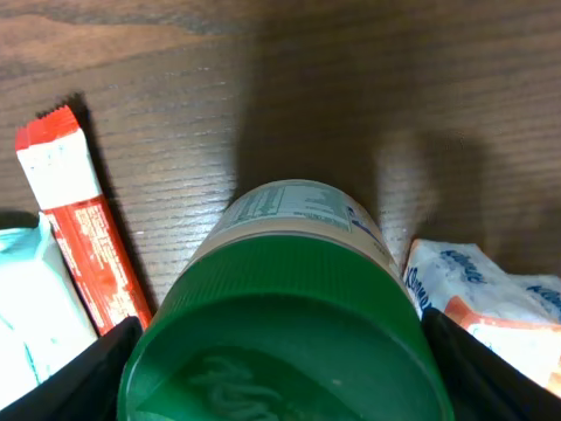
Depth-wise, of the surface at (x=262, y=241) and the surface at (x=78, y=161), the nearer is the surface at (x=262, y=241).
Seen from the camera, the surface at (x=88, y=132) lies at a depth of 14.8 cm.
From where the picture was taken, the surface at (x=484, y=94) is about 12.9 cm away.
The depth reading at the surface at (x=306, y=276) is 6.7 cm.
